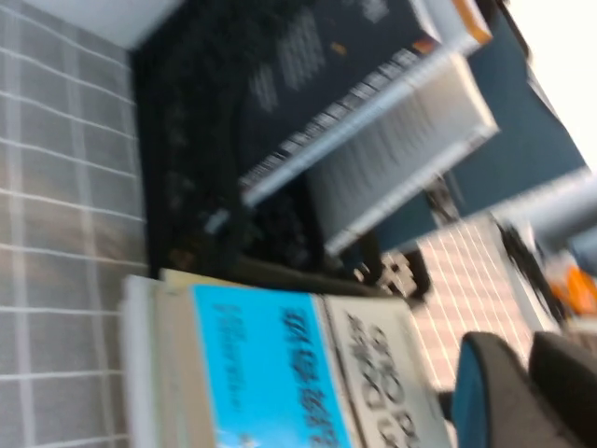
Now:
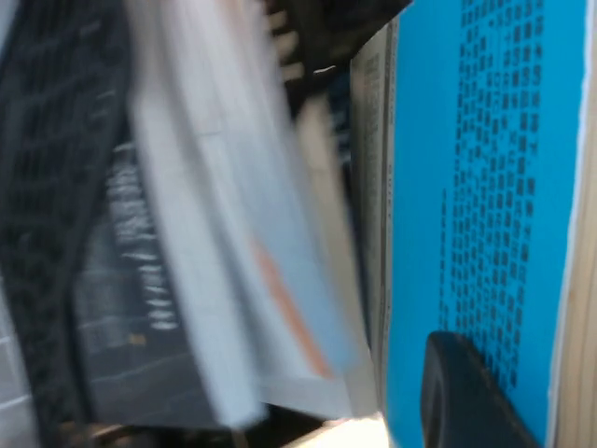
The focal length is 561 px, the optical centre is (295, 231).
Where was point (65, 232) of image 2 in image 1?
[255, 37]
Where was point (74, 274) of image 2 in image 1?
[256, 66]
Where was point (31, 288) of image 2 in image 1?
[187, 116]
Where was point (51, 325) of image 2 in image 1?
[213, 125]
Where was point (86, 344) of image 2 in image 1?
[256, 117]
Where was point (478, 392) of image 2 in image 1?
on the gripper
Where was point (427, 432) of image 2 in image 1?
on the gripper
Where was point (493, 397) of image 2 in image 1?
on the gripper
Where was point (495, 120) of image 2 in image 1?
out of view
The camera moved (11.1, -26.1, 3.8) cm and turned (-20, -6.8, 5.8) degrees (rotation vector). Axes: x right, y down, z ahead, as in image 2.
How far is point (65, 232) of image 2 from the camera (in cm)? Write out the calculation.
In image 1: (255, 37)
Lens distortion: small
Corrected for the turn = (255, 37) rotated by (20, 6.8, -5.8) degrees = (286, -220)
Parallax in y = -220 − 232 = -452 px
Pixels from centre = -220 − 231 = -451 px
Depth = (focal length × move down − pixels from centre × move ahead) / parallax = (561 × (-26.1) − (-451) × 3.8) / (-452) = (-14642.1 − (-1713.8)) / (-452) = -12928.3 / (-452) = 28.6 cm
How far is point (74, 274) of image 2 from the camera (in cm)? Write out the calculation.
In image 1: (256, 66)
Lens distortion: small
Corrected for the turn = (256, 66) rotated by (20, 6.8, -5.8) degrees = (291, -179)
Parallax in y = -179 − 274 = -453 px
Pixels from centre = -179 − 231 = -410 px
Depth = (focal length × move down − pixels from centre × move ahead) / parallax = (561 × (-26.1) − (-410) × 3.8) / (-453) = (-14642.1 − (-1558)) / (-453) = -13084.1 / (-453) = 28.9 cm
